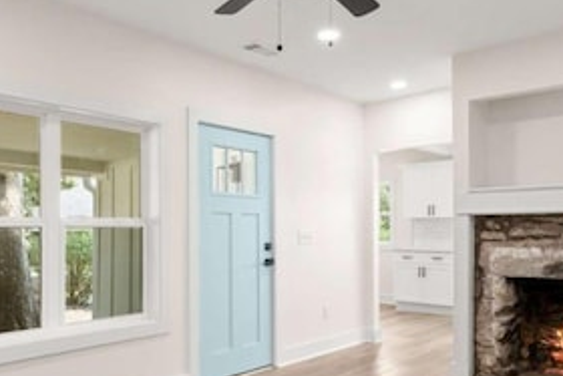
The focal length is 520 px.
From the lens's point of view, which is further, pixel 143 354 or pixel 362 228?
pixel 362 228

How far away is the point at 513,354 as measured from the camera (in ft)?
14.5

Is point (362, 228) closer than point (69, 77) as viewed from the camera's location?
No

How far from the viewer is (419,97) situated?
5.64m

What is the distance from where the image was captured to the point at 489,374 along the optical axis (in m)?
4.24

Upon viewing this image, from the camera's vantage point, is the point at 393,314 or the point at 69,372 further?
the point at 393,314

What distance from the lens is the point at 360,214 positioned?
5933 millimetres

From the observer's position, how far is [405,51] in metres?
4.38

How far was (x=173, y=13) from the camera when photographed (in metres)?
3.51

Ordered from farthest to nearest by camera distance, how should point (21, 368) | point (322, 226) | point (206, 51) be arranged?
point (322, 226) → point (206, 51) → point (21, 368)

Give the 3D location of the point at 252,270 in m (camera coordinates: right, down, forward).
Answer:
(-0.28, 0.75, 4.61)

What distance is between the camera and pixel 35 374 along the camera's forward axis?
9.77 feet

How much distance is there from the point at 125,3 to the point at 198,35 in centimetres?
68

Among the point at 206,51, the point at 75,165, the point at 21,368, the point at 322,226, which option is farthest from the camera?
the point at 322,226

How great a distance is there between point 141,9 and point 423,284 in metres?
6.23

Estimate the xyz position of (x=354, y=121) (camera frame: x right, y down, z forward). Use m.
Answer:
(0.78, -0.71, 5.94)

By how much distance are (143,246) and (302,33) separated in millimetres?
1973

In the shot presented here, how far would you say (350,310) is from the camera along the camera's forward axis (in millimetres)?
5731

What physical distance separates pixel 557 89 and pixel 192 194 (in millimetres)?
2925

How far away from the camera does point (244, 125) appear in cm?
456

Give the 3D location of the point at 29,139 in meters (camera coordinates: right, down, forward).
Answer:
(-1.65, -0.31, 3.28)

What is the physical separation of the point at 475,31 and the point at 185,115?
7.31 ft

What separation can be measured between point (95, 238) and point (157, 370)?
3.54 feet
